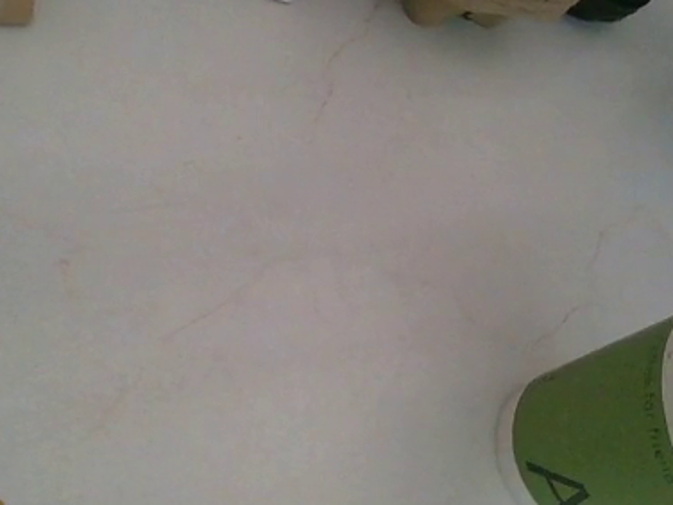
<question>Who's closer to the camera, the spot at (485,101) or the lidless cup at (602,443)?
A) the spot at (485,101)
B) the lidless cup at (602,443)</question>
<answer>B</answer>
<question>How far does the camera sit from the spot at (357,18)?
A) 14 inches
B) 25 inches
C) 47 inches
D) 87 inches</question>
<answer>A</answer>
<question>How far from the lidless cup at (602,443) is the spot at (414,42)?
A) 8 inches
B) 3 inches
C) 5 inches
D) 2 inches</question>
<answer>A</answer>
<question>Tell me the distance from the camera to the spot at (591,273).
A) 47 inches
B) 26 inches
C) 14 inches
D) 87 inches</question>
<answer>C</answer>
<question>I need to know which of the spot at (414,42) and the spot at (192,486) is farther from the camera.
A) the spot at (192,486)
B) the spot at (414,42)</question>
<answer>B</answer>
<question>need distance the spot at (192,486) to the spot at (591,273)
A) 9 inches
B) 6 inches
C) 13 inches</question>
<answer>A</answer>
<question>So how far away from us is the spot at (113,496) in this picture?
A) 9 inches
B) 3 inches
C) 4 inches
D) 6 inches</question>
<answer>A</answer>
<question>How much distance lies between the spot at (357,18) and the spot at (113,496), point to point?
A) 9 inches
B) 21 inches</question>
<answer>A</answer>
